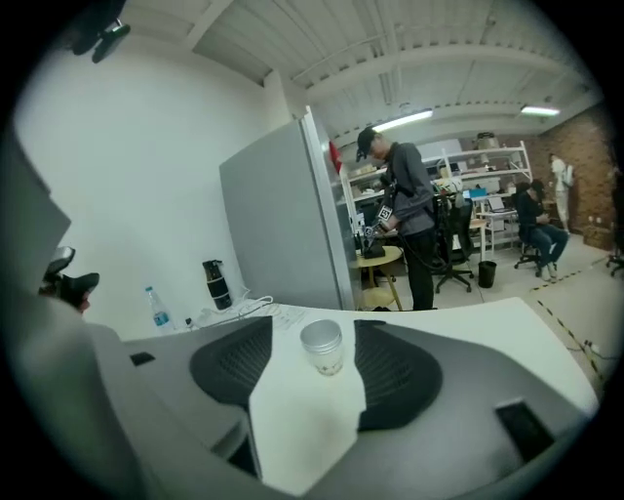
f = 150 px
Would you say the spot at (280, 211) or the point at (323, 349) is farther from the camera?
spot at (280, 211)
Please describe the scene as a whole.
The view is of an indoor workspace, with a pale table in the foreground and two dark gripper fingers on either side of a small cup-like container. A plastic bottle stands near the white wall on the left, beside a large grey panel. Further back, a person in a dark cap stands at a small round table, while another is seated near shelves filled with equipment.
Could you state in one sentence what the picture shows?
The picture shows a wide-angle view from a gripper over a pale table in a workshop-like room where people are present in the background.
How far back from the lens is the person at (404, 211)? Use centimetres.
83.6
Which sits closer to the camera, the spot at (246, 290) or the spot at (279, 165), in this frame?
spot at (279, 165)
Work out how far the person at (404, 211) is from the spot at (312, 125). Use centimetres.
73.0
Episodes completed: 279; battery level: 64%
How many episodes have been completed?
A total of 279 episodes have been completed.
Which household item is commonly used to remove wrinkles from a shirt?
A clothes iron.
